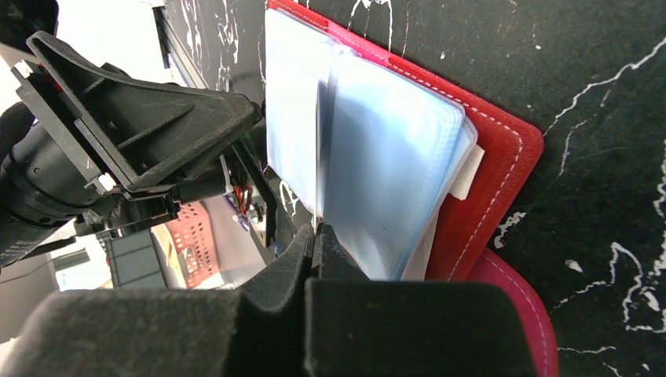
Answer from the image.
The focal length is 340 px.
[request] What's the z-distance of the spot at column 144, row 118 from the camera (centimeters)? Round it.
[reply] The distance from the camera to the spot at column 144, row 118 is 20 centimeters.
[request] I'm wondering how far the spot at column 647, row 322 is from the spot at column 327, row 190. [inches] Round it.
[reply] Between the spot at column 327, row 190 and the spot at column 647, row 322, the distance is 5 inches.
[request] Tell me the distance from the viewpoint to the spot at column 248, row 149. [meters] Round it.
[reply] Measured from the camera, the spot at column 248, row 149 is 0.30 meters away.
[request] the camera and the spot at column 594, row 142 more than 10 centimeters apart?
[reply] no
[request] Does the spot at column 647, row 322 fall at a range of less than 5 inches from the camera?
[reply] yes
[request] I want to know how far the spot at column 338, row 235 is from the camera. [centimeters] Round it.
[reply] The spot at column 338, row 235 sits 17 centimeters from the camera.
